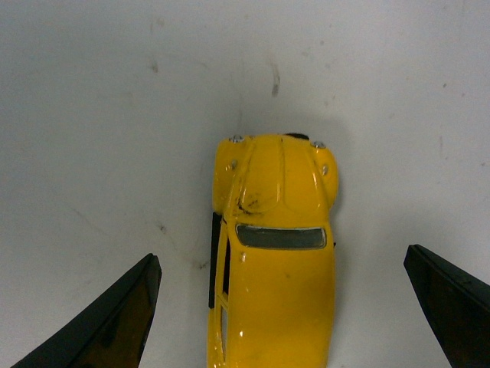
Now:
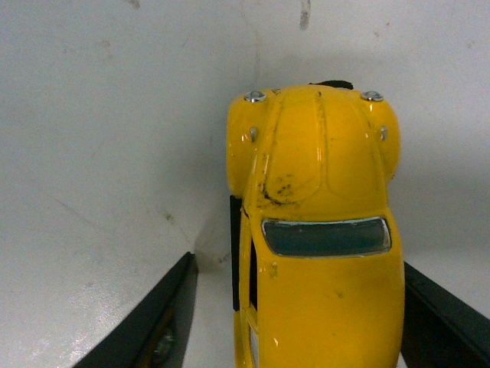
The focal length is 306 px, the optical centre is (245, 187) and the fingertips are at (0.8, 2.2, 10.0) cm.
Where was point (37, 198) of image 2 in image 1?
[57, 206]
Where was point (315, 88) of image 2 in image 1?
[280, 136]
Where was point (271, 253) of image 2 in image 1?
[241, 245]
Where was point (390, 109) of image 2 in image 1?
[331, 154]
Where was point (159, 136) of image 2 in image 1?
[161, 165]
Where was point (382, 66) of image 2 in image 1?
[330, 125]
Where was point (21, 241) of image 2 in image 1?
[36, 241]
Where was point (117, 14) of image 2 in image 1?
[141, 75]
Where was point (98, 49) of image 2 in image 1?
[123, 98]
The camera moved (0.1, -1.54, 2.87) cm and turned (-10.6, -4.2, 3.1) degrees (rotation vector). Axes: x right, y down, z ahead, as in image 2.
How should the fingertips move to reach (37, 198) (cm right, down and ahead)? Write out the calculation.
In image 1: (57, 206)
Lens distortion: small
With the camera's turn undone = (57, 206) rotated by (10.6, 4.2, -3.1) degrees = (86, 159)
Disparity in x = 86 − 37 = 49 px
Pixels from centre = 86 − 245 = -159 px
Depth = (focal length × move right − pixels from centre × move ahead) / disparity = (306 × 0.1 − (-159) × 2.87) / 49 = (30.6 − (-456.33)) / 49 = 486.93 / 49 = 9.9 cm
Right of the camera = (x − centre x) × depth / focal length = (37 − 245) × 9.9 / 306 = -6.7 cm
Down from the camera = (y − centre y) × depth / focal length = (198 − 187) × 9.9 / 306 = 0.4 cm
From the fingertips = (right, down, depth) − fingertips = (-6.7, 0.4, 9.9) − (0.8, 2.2, 10.0) = (-7.5, -1.8, -0.1) cm
Between the fingers? no
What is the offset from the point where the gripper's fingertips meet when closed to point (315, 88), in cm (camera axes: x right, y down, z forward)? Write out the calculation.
In image 1: (280, 136)
Lens distortion: small
With the camera's turn undone = (280, 136) rotated by (10.6, 4.2, -3.1) degrees = (301, 72)
Disparity in y = 72 − 88 = -16 px
Pixels from centre = 72 − 187 = -115 px
Depth = (focal length × move down − pixels from centre × move ahead) / disparity = (306 × (-1.54) − (-115) × 2.87) / (-16) = (-471.24 − (-330.05)) / (-16) = -141.19 / (-16) = 8.8 cm
Right of the camera = (x − centre x) × depth / focal length = (315 − 245) × 8.8 / 306 = 2.0 cm
Down from the camera = (y − centre y) × depth / focal length = (88 − 187) × 8.8 / 306 = -2.8 cm
From the fingertips = (right, down, depth) − fingertips = (2.0, -2.8, 8.8) − (0.8, 2.2, 10.0) = (1.2, -5.0, -1.2) cm
Between the fingers? no
